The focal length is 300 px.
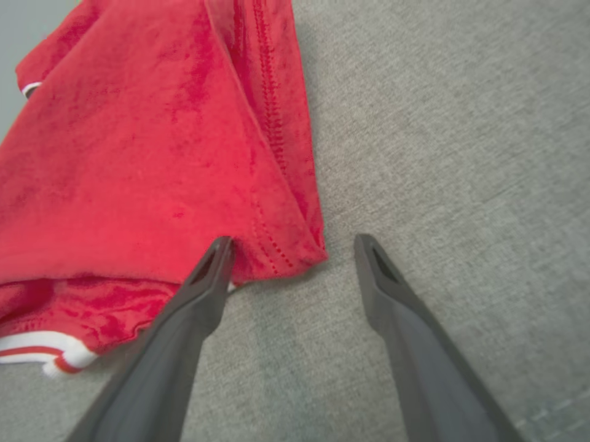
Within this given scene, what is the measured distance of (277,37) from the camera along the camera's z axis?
0.13 meters

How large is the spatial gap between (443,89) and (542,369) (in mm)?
88

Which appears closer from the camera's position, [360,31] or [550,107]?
[550,107]

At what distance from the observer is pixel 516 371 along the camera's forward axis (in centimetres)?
7.6

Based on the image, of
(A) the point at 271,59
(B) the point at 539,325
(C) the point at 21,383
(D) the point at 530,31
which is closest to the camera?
(B) the point at 539,325

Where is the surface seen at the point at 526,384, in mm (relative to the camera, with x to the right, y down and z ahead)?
(57, 40, 75)

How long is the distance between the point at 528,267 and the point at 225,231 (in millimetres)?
95

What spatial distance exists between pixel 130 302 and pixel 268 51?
123mm

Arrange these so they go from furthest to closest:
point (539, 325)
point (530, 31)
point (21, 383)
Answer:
point (21, 383)
point (530, 31)
point (539, 325)

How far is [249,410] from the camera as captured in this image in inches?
3.93

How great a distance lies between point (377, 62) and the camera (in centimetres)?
12.2

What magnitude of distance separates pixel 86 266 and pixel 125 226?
2.3 cm

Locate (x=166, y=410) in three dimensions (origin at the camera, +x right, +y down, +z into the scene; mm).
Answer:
(-26, 38, 59)

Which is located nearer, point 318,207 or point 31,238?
point 318,207

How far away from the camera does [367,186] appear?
105mm

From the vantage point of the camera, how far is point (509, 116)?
93 millimetres

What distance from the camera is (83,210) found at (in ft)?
0.47

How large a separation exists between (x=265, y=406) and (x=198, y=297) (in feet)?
0.16

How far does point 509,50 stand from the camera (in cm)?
10.0

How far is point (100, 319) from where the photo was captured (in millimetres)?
126

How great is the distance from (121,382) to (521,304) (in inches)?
3.76

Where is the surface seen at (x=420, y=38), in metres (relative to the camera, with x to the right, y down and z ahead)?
(0.048, -0.070, 0.117)

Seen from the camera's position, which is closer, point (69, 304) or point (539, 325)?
point (539, 325)
